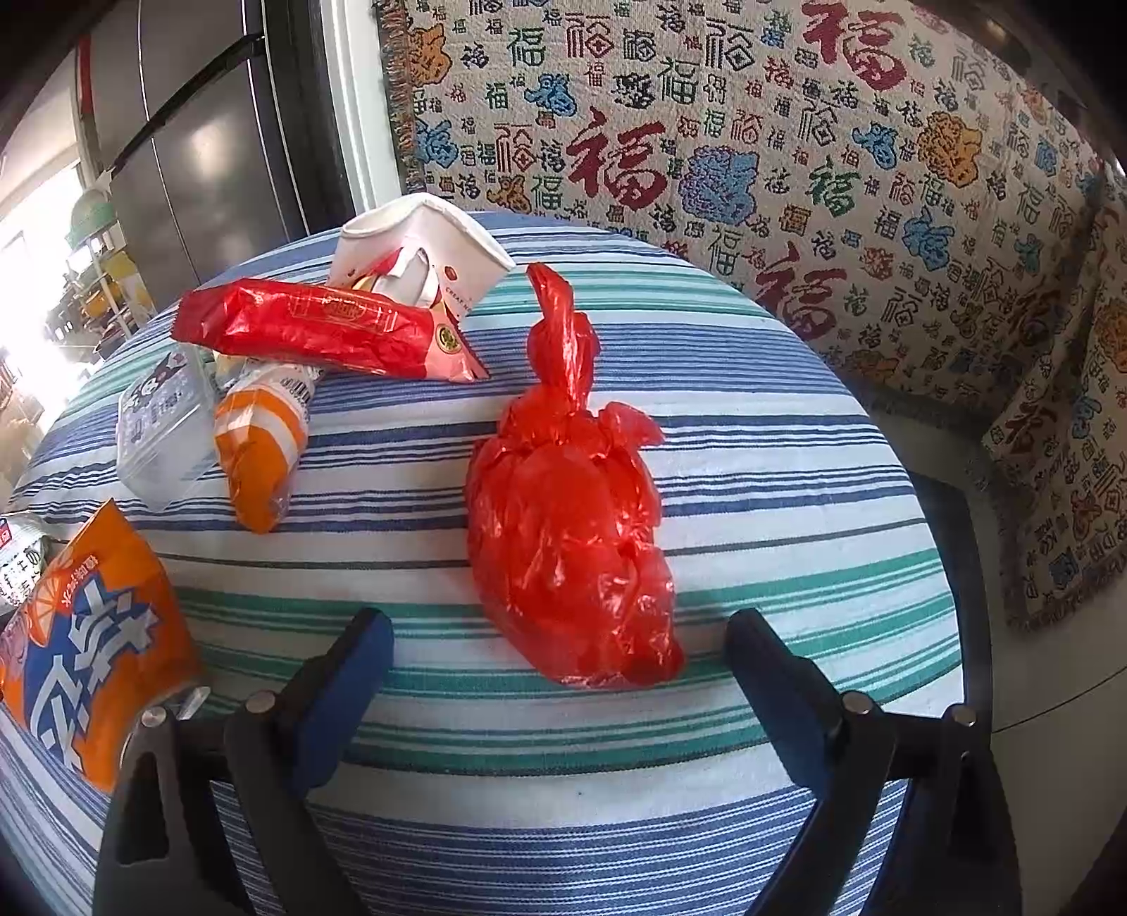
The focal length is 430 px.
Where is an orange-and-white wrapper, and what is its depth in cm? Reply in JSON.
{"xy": [261, 450], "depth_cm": 11.4}
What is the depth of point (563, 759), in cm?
8.8
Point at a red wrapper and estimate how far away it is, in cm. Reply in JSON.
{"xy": [318, 330], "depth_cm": 12.6}
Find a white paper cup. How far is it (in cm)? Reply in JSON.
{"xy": [423, 246], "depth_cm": 15.4}
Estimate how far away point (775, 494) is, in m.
0.13
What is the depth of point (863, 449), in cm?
14.7
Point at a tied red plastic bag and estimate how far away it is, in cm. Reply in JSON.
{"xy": [571, 515], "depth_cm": 8.7}
